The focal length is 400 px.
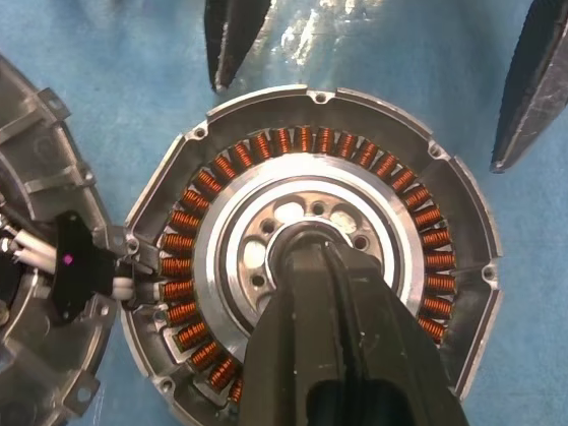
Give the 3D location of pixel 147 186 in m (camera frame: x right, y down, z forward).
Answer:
(-0.033, -0.006, 0.097)

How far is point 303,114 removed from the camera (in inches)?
4.28

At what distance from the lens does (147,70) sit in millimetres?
147

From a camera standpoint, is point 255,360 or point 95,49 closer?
point 255,360

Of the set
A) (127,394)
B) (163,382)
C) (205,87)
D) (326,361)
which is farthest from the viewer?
(205,87)

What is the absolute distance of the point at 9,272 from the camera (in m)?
0.07

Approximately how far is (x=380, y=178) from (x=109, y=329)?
0.251 feet

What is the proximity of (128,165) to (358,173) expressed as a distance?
0.262 feet

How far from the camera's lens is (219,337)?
0.315ft

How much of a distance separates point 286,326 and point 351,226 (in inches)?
1.77

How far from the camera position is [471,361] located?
0.09 meters

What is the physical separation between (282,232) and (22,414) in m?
0.07

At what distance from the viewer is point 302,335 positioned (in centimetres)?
6.4

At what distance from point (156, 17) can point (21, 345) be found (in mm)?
130

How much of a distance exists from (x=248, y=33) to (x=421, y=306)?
0.286ft

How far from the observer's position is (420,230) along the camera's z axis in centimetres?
10.5

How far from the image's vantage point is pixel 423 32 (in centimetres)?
15.6

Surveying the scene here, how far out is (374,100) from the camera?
10.3 cm

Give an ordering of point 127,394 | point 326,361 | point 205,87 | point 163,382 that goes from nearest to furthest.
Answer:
point 326,361
point 163,382
point 127,394
point 205,87

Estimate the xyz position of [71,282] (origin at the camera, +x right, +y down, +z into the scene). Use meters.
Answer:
(-0.043, 0.014, 0.079)

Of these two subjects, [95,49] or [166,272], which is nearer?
[166,272]

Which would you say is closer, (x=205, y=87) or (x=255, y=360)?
(x=255, y=360)

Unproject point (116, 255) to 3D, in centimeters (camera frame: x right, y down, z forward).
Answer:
(-3.9, 1.0, 9.1)
